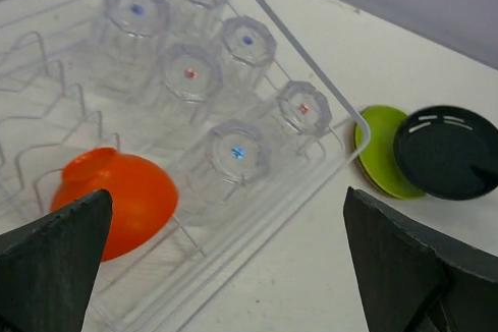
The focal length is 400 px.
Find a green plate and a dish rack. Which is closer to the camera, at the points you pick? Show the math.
Green plate: at (376, 159), depth ≈ 57.0 cm
Dish rack: at (9, 105), depth ≈ 40.3 cm
Compare the depths: 40.3 < 57.0
Closer: dish rack
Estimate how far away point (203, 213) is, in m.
0.449
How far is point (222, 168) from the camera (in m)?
0.355
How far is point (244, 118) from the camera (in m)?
0.512
